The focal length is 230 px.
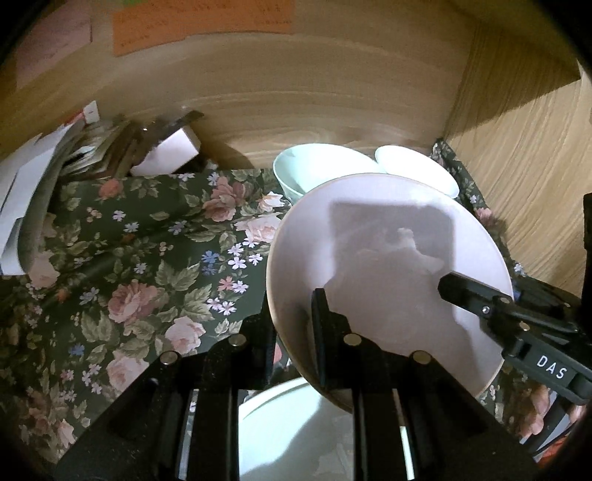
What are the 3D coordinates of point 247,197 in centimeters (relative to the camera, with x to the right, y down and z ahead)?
(-5.8, -4.9, 26.6)

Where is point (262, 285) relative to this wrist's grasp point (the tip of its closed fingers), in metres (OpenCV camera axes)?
(-0.030, 0.007, 0.072)

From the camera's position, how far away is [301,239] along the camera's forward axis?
13.1 cm

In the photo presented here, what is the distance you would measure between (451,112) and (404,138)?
0.122 meters

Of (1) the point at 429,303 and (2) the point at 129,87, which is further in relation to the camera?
(2) the point at 129,87

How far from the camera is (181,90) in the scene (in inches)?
7.69

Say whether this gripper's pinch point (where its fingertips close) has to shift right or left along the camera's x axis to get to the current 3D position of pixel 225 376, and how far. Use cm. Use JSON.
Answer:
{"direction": "left", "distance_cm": 2.1}

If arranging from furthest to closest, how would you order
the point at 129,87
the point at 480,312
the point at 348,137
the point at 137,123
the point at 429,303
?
the point at 348,137 → the point at 137,123 → the point at 129,87 → the point at 429,303 → the point at 480,312

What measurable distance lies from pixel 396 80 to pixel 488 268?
288 mm

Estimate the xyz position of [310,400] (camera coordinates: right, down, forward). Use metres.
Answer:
(0.009, 0.103, 0.118)

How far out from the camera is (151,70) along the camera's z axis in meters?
0.161

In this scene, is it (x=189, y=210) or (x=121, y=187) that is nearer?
(x=121, y=187)

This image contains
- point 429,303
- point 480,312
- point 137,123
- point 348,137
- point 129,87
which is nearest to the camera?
point 480,312

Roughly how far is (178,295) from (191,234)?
7.2 cm

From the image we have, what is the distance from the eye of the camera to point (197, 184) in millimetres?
205

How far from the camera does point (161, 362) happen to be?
0.197 ft

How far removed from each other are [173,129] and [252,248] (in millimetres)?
145

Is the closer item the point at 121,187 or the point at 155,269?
the point at 121,187

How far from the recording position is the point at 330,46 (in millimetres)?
200

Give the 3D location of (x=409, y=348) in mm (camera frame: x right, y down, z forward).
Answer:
(75, 72, 123)

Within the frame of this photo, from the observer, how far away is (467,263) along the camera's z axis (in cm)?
13.2

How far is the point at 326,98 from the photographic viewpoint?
10.24 inches

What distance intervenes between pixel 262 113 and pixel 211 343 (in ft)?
0.858

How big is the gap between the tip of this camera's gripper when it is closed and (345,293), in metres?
0.036

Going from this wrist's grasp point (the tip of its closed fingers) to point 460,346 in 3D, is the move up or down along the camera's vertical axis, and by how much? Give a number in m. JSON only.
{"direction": "down", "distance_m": 0.034}

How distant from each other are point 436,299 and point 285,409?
0.424 ft

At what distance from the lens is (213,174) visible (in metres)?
0.217
